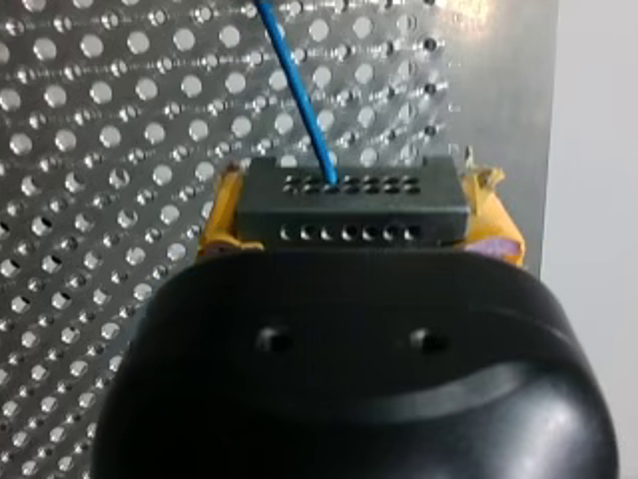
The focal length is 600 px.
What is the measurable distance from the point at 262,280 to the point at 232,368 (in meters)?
0.01

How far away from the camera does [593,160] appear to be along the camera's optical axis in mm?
314

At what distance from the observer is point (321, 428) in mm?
60

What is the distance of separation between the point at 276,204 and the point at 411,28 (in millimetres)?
194

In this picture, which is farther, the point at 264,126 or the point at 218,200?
the point at 264,126

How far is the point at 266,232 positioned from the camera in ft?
0.37

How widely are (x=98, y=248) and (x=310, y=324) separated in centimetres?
25.2

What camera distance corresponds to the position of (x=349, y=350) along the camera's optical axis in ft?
0.22

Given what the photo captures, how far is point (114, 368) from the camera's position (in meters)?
0.32

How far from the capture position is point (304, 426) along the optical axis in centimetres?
6.0

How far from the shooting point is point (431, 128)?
0.967 ft

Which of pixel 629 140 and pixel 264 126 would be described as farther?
pixel 629 140

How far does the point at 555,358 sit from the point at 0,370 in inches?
12.63

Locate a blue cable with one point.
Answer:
(300, 90)

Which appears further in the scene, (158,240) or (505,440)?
(158,240)

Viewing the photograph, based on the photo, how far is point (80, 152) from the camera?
0.923ft

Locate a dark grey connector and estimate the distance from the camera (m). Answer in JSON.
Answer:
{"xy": [349, 204], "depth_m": 0.110}

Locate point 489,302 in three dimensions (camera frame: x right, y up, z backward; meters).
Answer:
(0.021, -0.008, -0.074)

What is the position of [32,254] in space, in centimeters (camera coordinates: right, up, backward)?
(-14.0, -0.7, -29.6)
